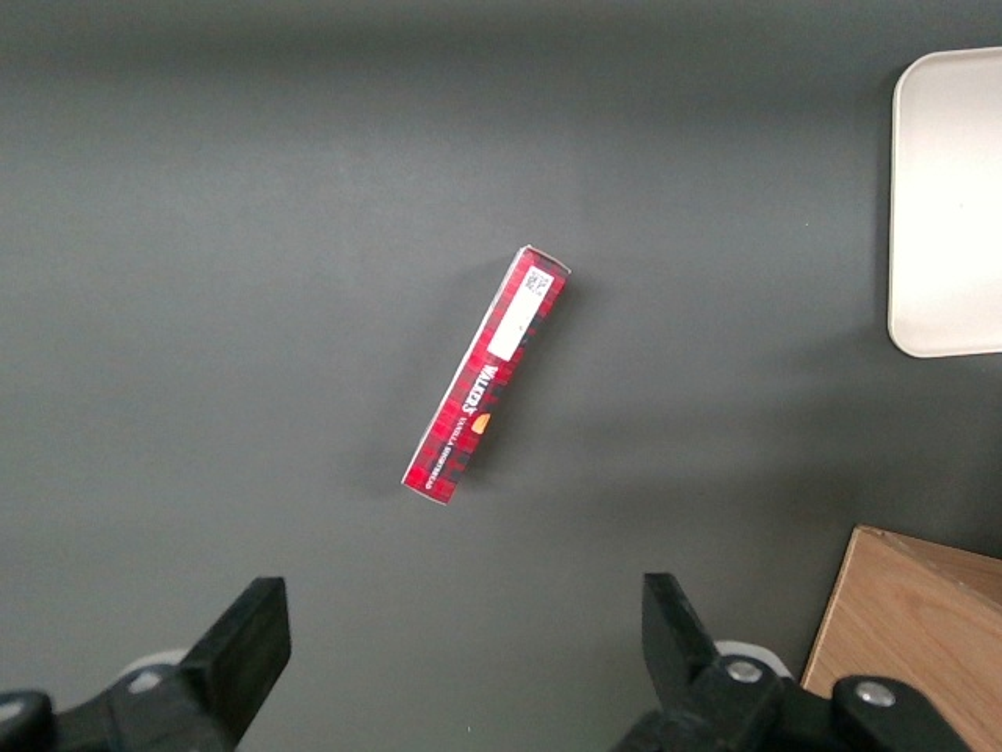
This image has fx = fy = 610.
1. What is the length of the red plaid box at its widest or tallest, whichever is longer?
21.7 cm.
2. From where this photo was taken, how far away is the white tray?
55.6 cm.
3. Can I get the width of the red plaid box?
3.9 cm.
